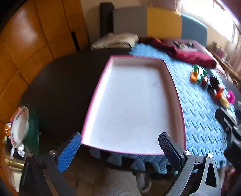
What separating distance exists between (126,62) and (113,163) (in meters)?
0.304

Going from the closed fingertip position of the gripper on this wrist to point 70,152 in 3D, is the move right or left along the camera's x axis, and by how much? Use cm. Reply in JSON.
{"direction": "left", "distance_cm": 5.0}

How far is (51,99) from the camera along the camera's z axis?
0.299m

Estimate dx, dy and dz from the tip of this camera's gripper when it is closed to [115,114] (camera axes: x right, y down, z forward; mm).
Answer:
(-8, -15, 72)

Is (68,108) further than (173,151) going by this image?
Yes

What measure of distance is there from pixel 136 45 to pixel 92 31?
1097mm

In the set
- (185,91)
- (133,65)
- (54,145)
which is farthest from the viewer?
(133,65)

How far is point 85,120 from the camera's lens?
0.548 feet

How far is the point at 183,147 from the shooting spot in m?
0.121

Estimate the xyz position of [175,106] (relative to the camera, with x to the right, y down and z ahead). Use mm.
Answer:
(129, 2, 188)

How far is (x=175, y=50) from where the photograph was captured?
0.315 meters

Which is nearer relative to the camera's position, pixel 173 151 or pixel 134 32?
pixel 173 151

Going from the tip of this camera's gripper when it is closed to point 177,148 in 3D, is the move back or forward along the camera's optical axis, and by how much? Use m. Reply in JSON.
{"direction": "back", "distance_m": 0.062}

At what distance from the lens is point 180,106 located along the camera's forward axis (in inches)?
6.48

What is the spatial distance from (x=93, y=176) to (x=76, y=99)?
23.2 cm

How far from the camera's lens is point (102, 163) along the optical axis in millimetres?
163

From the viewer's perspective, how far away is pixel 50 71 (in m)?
0.460

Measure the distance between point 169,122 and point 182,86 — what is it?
0.460 feet

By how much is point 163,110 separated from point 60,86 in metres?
0.395

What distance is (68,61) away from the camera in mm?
474

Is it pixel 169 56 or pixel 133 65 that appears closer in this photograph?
pixel 133 65

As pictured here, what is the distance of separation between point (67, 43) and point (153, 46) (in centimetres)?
94.3

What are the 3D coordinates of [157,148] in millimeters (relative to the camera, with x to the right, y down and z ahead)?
(71, 81, 152)

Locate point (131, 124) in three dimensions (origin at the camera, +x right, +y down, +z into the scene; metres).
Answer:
(0.024, 0.039, 0.185)

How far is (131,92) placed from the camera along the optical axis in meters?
0.233

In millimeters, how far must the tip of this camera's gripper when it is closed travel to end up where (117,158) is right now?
69

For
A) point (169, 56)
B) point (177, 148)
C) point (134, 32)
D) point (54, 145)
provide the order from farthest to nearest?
point (134, 32)
point (169, 56)
point (54, 145)
point (177, 148)
